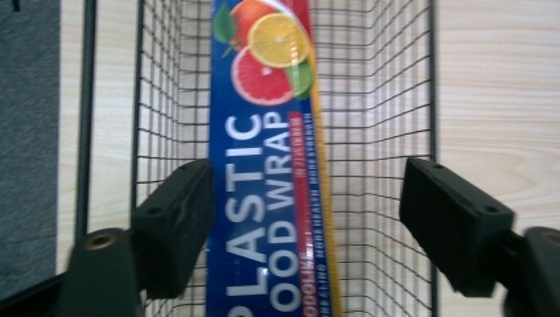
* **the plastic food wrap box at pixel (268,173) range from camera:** 11.5 centimetres
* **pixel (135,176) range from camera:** 13.3 centimetres
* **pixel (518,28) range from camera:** 24.3 centimetres
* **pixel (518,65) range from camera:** 24.2 centimetres
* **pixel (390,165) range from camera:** 22.8 centimetres
